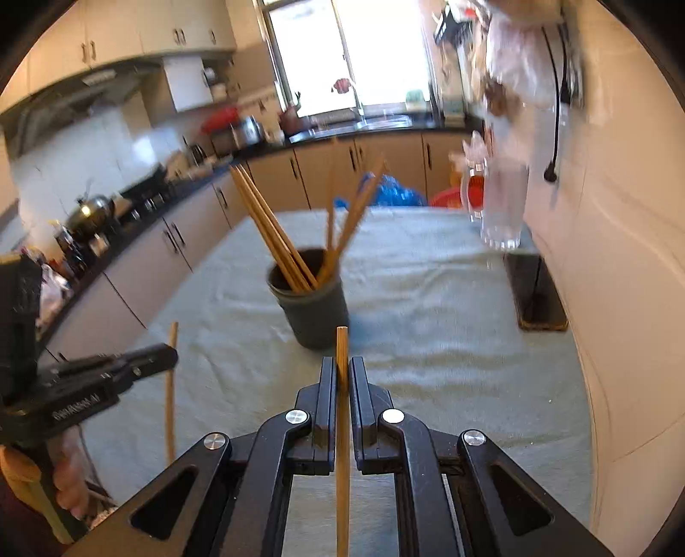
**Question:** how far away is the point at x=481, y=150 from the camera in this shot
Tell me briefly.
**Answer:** The point at x=481, y=150 lies at roughly 34.5 inches from the camera.

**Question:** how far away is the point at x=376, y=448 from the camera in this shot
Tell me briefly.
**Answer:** The point at x=376, y=448 lies at roughly 2.8 inches from the camera.

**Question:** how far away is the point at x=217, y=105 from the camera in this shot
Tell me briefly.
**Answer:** The point at x=217, y=105 lies at roughly 63.1 inches from the camera.

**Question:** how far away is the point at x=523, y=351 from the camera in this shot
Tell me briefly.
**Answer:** The point at x=523, y=351 lies at roughly 10.0 inches from the camera.

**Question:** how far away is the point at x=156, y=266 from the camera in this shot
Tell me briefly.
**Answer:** The point at x=156, y=266 lies at roughly 38.4 inches from the camera.

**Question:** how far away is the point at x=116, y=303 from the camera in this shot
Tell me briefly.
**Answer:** The point at x=116, y=303 lies at roughly 30.6 inches from the camera.

